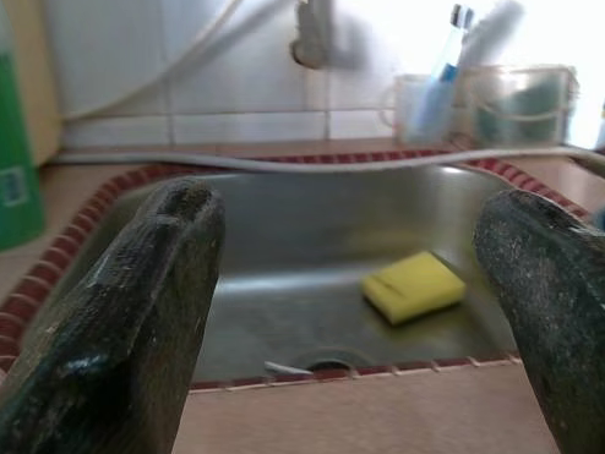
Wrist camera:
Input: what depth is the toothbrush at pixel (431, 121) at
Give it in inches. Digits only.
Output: 22.2
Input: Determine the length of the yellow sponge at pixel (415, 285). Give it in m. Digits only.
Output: 0.096
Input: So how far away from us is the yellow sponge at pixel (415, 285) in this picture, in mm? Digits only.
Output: 530
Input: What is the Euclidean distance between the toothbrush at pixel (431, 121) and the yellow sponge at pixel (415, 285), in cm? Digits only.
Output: 18.5
